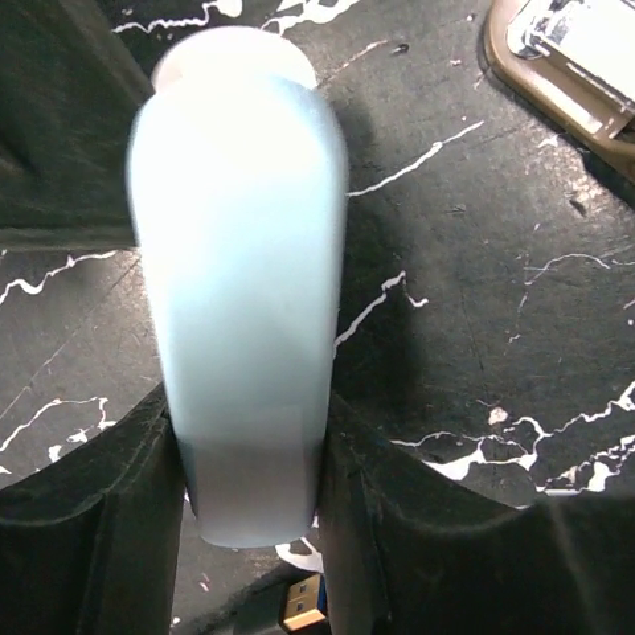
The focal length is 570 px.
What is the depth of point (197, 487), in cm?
11.5
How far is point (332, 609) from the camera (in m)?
0.11
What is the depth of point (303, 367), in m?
0.09
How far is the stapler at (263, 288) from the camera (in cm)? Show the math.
True size ≈ 2.9 cm
Opposite edges: (146, 288), (340, 288)
Size in the image = 340 - 146 = 194 px
Distance = focal length * true size / size in the image = 570 * 2.9 / 194 = 8.5 cm
